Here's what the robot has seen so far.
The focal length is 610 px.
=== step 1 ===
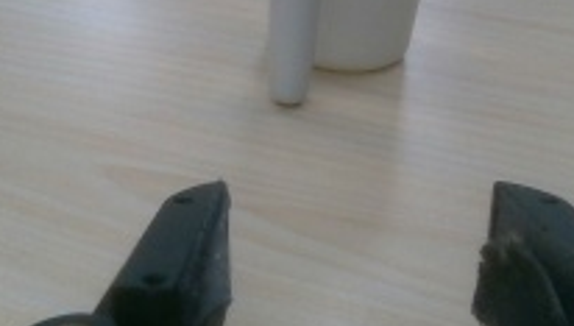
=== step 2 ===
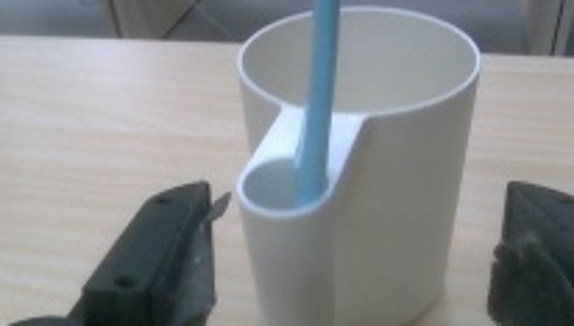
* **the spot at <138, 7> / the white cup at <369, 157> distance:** 1.735m
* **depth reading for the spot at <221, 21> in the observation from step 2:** 2.025m
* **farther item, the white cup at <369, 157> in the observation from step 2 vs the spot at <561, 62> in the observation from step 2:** the spot at <561, 62> in the observation from step 2
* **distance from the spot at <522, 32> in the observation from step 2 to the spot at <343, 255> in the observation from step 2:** 1.856m
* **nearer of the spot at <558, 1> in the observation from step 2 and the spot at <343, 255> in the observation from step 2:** the spot at <343, 255> in the observation from step 2
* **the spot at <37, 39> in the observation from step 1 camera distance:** 0.293m
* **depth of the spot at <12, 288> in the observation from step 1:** 0.167m
